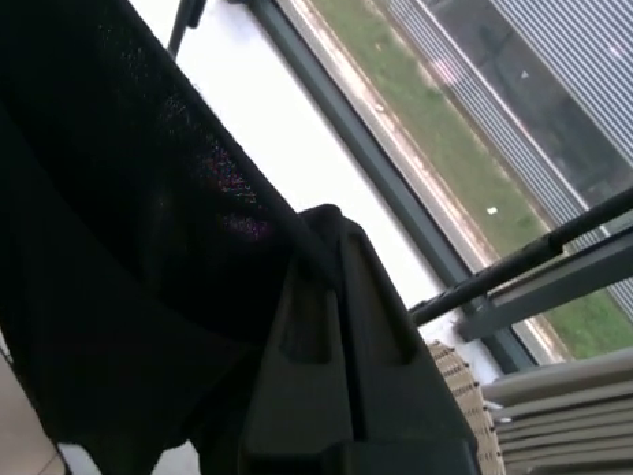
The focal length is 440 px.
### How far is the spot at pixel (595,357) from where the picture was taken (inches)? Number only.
42.6

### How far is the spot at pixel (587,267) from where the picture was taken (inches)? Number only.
43.6

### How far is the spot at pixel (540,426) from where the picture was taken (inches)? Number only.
45.9

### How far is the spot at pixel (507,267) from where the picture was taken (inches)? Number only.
24.3

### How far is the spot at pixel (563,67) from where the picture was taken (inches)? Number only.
44.1

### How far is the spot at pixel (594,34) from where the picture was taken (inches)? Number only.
41.7

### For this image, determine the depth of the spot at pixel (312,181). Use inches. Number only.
55.6

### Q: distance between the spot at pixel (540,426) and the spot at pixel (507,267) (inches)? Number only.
30.6

